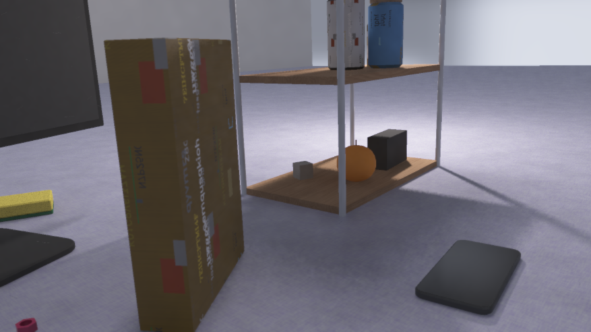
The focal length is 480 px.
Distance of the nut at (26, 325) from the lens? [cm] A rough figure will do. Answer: 44 cm
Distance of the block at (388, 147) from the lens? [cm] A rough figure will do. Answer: 92 cm
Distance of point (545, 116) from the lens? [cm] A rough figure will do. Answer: 155 cm
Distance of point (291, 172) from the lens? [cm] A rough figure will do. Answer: 93 cm
